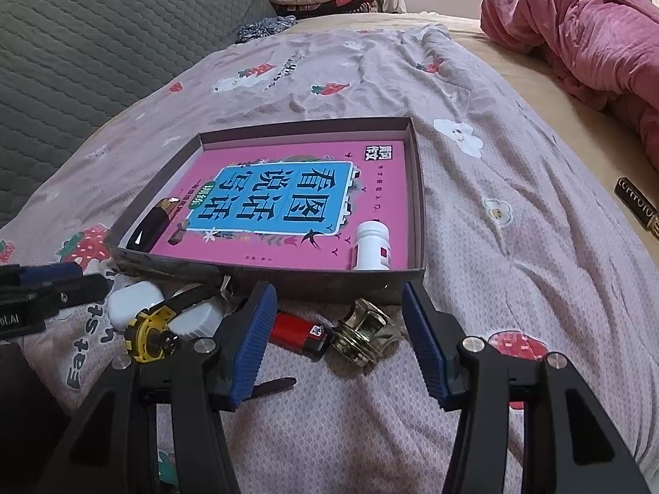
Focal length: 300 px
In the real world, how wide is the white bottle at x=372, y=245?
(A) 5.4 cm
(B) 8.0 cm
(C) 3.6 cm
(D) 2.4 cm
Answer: (D) 2.4 cm
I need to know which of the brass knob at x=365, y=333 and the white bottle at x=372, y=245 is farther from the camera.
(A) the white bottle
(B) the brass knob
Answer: (A) the white bottle
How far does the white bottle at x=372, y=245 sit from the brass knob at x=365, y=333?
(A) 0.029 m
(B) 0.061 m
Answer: (B) 0.061 m
